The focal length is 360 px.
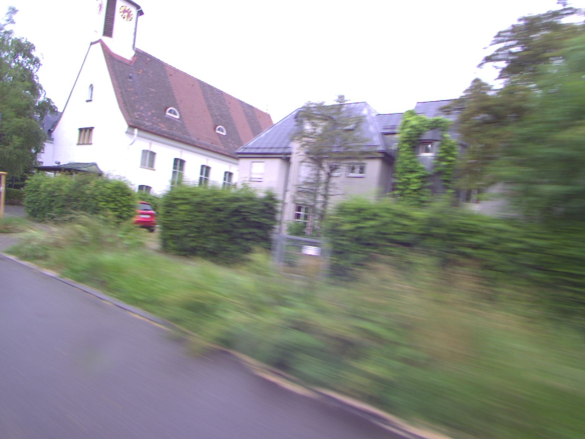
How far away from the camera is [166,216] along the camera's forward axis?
466 inches

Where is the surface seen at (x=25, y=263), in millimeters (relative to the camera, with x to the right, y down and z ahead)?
(-5698, 904, 8056)

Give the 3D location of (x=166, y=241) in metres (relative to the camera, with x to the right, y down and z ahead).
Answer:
(-4.08, 0.68, 11.95)

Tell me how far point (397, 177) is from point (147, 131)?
1841 cm

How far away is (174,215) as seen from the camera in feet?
38.3

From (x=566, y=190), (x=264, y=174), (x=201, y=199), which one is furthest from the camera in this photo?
(x=264, y=174)

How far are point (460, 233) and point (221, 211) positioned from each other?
22.8ft

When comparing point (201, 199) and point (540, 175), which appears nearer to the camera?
point (540, 175)

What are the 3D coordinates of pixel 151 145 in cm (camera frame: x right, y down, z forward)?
(-1043, -529, 2770)

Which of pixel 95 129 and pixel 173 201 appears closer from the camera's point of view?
pixel 173 201

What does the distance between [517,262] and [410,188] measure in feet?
37.6

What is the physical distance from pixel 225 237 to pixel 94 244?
130 inches

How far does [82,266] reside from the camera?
287 inches

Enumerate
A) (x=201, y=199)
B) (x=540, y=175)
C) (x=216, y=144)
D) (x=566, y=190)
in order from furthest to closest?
(x=216, y=144) → (x=201, y=199) → (x=540, y=175) → (x=566, y=190)

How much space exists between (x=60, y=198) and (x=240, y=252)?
38.1 feet

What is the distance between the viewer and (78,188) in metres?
16.2

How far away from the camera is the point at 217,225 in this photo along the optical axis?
35.0ft

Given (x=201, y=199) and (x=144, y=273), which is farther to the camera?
(x=201, y=199)

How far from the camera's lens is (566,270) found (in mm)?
5533

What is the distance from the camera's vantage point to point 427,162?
17.1m

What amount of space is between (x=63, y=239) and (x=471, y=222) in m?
8.49

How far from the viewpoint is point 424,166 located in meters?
16.9

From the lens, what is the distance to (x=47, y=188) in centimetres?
1813
